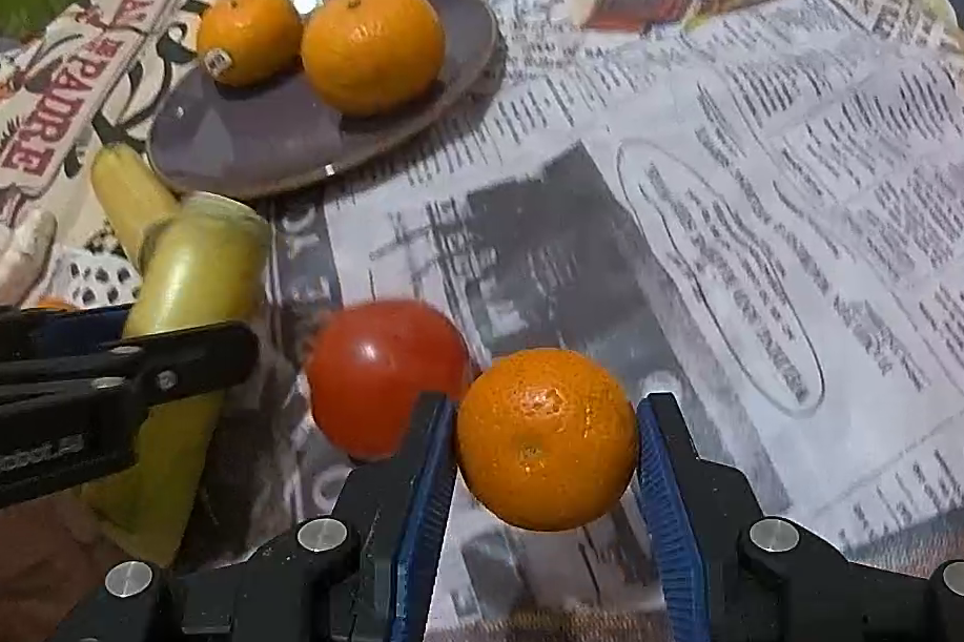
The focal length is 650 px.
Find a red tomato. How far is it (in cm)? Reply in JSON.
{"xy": [381, 354], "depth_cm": 17.1}
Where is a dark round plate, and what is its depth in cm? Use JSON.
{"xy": [264, 140], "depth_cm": 30.5}
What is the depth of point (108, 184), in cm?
26.1
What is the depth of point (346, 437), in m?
0.171
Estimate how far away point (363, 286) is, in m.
0.233
